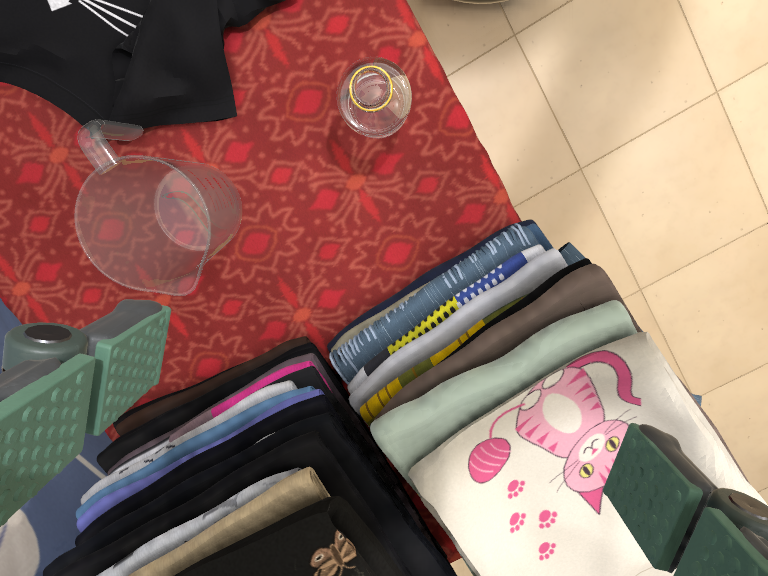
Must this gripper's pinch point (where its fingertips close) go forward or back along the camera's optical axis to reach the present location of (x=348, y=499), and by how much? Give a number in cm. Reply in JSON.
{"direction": "forward", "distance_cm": 27.2}

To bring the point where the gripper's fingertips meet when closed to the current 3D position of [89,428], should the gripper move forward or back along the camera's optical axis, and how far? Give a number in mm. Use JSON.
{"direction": "back", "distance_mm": 34}

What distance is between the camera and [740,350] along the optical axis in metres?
1.451

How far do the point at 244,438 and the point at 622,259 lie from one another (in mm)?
1168

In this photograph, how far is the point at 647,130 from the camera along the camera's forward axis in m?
1.322

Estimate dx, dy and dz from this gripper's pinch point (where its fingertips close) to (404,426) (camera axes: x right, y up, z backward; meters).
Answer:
(0.014, -0.080, -0.291)

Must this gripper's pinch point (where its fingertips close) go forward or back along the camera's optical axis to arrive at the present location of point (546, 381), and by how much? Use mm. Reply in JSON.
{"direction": "forward", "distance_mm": 264}

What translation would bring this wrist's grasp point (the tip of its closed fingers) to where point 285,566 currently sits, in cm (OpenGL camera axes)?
(-6.9, -15.2, -20.7)

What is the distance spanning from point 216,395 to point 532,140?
1.010 metres

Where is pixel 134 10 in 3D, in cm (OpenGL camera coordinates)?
(-25.8, 28.7, -57.9)

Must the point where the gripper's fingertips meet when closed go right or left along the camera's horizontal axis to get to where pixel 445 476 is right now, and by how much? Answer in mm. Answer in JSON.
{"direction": "right", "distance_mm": 45}

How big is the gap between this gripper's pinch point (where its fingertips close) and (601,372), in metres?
0.297

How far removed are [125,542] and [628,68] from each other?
1.343 m

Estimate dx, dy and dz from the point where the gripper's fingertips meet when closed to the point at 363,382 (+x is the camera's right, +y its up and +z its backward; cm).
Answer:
(-2.4, -6.1, -39.2)

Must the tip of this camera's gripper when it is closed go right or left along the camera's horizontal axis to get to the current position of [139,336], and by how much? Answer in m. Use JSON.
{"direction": "left", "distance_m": 0.066}

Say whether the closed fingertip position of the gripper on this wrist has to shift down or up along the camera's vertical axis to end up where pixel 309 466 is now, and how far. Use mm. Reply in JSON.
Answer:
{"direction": "down", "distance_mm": 104}

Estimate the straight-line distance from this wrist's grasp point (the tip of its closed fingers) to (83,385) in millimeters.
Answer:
84

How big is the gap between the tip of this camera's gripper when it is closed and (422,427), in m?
0.303

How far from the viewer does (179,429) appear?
599 mm

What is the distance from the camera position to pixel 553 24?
126.8 centimetres
